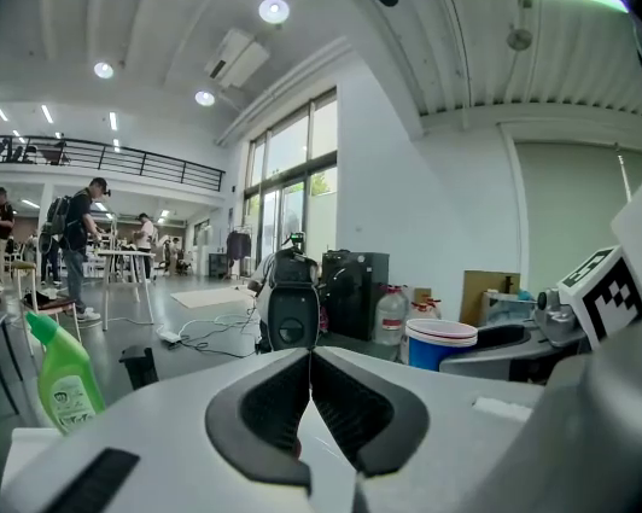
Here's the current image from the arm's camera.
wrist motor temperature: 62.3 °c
Of point x=436, y=208 and point x=225, y=280, which one is farther from the camera? Point x=225, y=280
Estimate depth: point x=429, y=100. Use meters. 1.54 m
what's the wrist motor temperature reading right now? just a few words 62.3 °c
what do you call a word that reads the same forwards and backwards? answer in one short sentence it's called a palindrome.
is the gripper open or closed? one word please closed
Say which is nearer to the lens: point x=377, y=232 or point x=290, y=141. Point x=377, y=232
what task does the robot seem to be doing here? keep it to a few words unclear, maybe handling a green bottle
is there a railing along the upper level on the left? yes, there's a dark railing along the upper level on the left.
distance camera the cup at x=438, y=344
Use meters. 0.14 m
